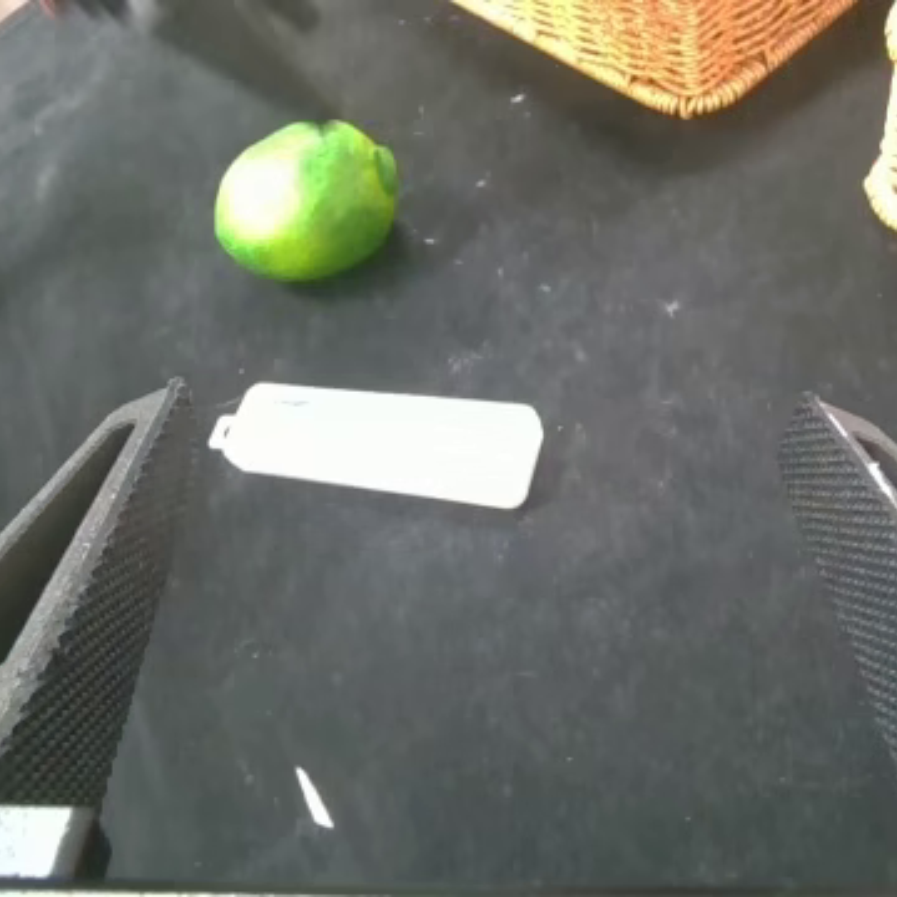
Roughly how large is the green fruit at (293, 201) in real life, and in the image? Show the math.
Physical span ≈ 7.5 cm
Edge pixels: (218, 201), (394, 201)
Span in pixels = 394 − 218 = 176 px
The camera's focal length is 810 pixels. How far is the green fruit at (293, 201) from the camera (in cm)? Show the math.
Depth = focal length × physical span / span in pixels = 810 × 7.5 / 176 = 34.5 cm
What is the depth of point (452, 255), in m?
0.355
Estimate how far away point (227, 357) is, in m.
0.372
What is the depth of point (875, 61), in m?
0.326
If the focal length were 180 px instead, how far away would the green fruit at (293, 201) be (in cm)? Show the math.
Depth = focal length × physical span / span in pixels = 180 × 7.5 / 176 = 7.7 cm
